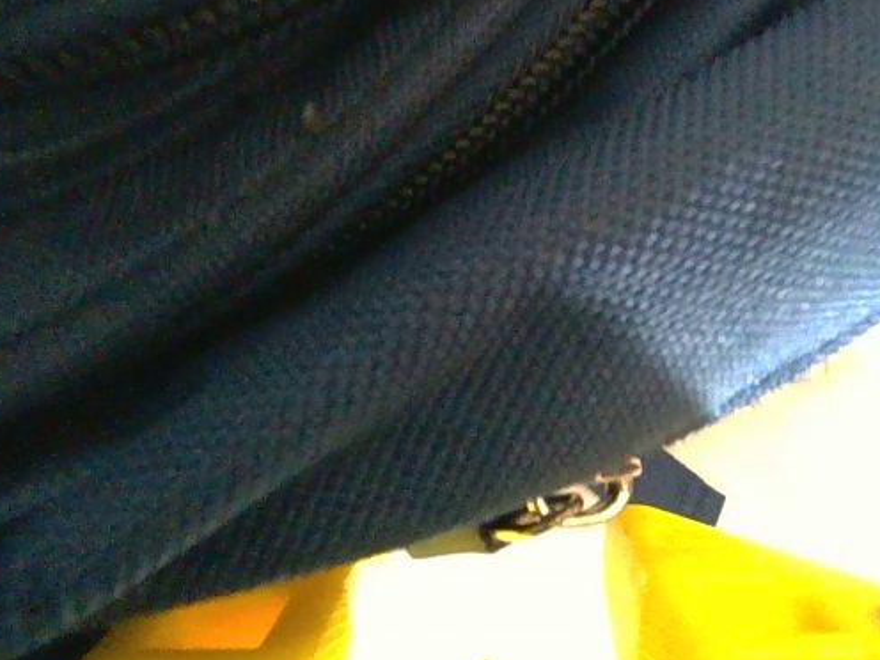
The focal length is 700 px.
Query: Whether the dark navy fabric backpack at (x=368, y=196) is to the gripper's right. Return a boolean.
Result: false
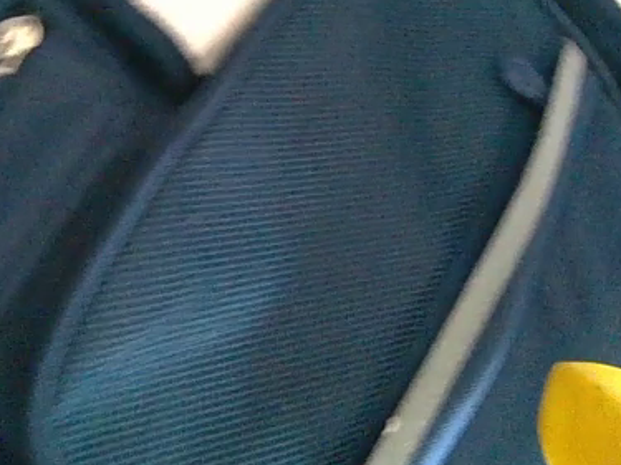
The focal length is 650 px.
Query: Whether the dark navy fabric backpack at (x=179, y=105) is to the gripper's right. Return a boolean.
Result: false
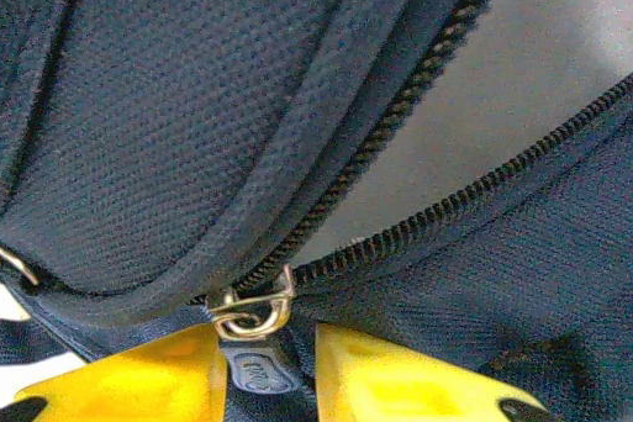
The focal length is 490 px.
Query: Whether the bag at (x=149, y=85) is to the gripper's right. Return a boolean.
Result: false
